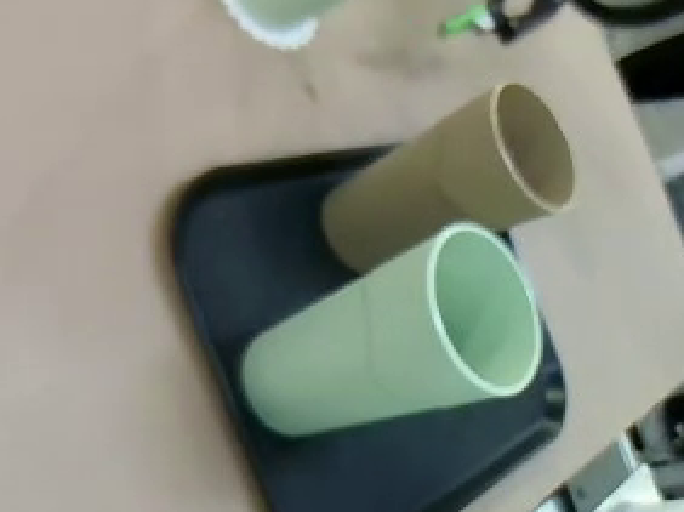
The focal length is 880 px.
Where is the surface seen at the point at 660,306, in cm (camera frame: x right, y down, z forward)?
(35.2, 5.2, 93.5)

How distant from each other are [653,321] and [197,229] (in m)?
0.574

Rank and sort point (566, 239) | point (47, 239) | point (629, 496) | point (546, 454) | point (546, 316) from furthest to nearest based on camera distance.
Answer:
point (629, 496)
point (566, 239)
point (546, 316)
point (546, 454)
point (47, 239)

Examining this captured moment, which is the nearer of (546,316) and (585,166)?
(546,316)

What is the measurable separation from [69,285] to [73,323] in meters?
0.021

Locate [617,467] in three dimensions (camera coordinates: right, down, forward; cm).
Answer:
(33.7, 25.8, 102.9)

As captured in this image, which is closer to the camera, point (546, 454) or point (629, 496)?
point (546, 454)

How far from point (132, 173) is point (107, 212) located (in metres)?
0.032

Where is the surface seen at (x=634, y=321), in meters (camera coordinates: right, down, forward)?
(0.302, 0.065, 0.881)

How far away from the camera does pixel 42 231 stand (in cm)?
45.5

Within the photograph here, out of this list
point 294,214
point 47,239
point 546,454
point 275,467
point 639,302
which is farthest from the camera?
point 639,302

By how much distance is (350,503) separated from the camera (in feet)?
1.759

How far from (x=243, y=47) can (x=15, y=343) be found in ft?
0.915

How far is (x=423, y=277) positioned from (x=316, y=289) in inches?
7.36

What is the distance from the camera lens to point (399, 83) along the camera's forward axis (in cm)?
72.5

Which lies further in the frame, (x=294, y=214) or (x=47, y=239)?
(x=294, y=214)

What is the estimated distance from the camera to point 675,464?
233.4 cm

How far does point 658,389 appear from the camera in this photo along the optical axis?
0.870 meters

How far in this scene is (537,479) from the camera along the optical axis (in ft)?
2.202

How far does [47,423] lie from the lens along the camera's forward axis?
1.380ft

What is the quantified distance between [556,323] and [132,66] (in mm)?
439

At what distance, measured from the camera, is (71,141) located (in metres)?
0.486

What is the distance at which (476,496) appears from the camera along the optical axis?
1.969 ft
